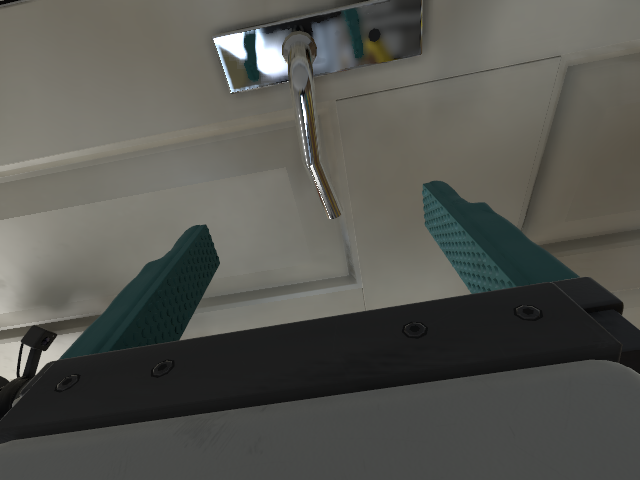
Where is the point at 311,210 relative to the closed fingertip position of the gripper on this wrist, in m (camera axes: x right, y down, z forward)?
(-0.007, -0.023, 0.188)

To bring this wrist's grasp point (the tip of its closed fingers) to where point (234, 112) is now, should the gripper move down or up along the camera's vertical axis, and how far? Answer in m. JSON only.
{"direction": "up", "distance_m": 0.097}

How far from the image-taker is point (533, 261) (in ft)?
0.319

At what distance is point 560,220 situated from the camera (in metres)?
0.399

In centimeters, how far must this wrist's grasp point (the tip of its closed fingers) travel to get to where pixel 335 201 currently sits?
10.4

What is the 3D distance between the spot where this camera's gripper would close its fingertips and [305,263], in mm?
240

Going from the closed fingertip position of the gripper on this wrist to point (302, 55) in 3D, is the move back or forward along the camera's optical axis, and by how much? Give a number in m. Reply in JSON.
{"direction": "forward", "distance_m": 0.039}

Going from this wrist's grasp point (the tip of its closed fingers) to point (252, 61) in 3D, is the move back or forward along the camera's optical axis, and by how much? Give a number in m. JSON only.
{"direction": "forward", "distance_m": 0.078}

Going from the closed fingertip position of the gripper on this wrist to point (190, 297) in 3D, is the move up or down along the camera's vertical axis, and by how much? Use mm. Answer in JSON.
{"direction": "down", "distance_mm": 32}

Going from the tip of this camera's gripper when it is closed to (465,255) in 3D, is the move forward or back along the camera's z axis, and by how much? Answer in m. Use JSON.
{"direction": "back", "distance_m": 0.058}

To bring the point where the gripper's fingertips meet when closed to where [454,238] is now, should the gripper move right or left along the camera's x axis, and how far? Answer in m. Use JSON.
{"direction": "right", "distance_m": 0.054}

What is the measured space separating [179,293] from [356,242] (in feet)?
0.895

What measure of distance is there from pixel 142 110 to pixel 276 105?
10.8cm

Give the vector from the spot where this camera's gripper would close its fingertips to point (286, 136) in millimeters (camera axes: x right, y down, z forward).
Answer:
(-28, -85, 135)

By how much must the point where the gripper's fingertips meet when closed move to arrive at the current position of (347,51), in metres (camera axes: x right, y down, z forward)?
(0.022, -0.131, 0.077)

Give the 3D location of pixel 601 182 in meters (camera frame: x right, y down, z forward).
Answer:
(0.289, -0.059, 0.366)

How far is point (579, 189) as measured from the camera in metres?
0.370

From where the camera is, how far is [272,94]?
0.285 m

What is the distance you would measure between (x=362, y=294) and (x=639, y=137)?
32.1 cm

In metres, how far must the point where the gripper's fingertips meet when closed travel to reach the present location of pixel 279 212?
0.189
